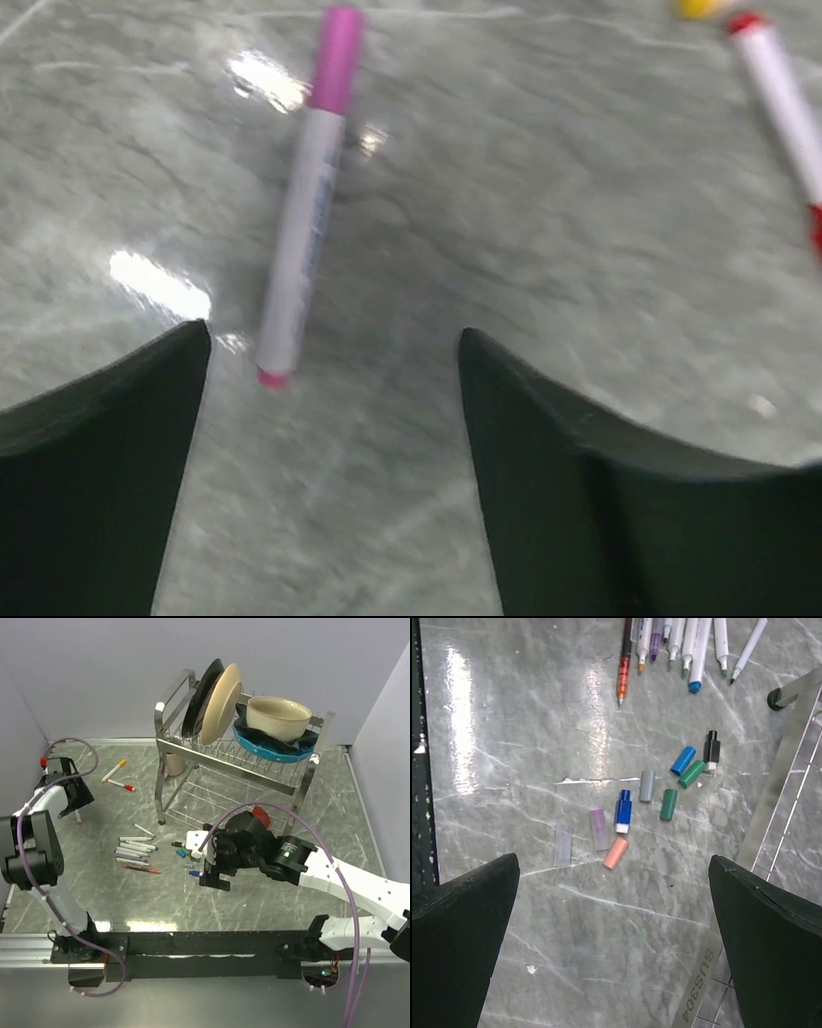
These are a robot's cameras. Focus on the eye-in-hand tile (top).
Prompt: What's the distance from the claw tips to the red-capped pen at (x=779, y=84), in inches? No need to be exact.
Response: About 7 in.

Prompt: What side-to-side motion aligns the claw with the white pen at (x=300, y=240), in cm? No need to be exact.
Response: 1 cm left.

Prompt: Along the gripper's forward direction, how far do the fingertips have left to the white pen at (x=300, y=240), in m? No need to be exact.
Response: About 0.04 m.

